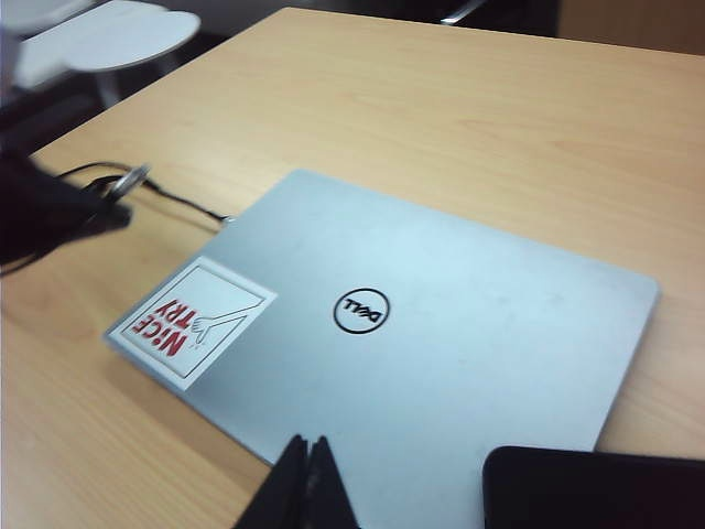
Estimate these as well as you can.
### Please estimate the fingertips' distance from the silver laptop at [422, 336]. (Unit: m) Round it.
The distance separating the silver laptop at [422, 336] from the fingertips is 0.23 metres.

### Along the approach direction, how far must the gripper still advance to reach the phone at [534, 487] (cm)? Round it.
To be level with the phone at [534, 487], the gripper must still advance 9 centimetres.

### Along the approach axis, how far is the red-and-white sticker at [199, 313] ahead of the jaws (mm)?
Ignoring sideways offset, the red-and-white sticker at [199, 313] is ahead of the fingertips along the gripper's axis by 230 millimetres.

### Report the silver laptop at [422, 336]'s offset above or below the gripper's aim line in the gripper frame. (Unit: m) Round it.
The TCP, moving up or down in the gripper's own frame to center on the silver laptop at [422, 336], needs to go 0.13 metres down.

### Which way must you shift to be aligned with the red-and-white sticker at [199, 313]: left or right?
To bring the tool in line with the red-and-white sticker at [199, 313], nudge it left.

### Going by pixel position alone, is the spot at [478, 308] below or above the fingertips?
In the shot, the spot at [478, 308] is above the fingertips.

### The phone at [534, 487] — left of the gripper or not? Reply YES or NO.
NO.

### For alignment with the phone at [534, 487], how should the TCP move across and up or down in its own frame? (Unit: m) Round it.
The in-plane displacement from the gripper axis to the phone at [534, 487] amounts to 0.09 metres right and 0.13 metres down.

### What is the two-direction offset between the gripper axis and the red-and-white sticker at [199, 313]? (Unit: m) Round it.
To line the gripper up with the red-and-white sticker at [199, 313] in its own frame, it should move 0.11 metres left and 0.14 metres down.

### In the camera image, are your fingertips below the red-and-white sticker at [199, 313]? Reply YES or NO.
YES.

